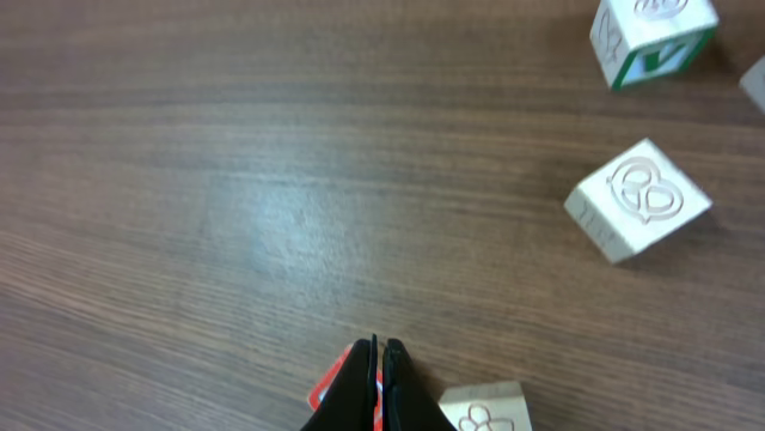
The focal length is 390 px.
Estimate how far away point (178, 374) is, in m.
0.205
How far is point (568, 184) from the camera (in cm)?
17.0
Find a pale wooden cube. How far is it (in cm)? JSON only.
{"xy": [630, 204], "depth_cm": 13.3}
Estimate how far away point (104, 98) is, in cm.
27.4
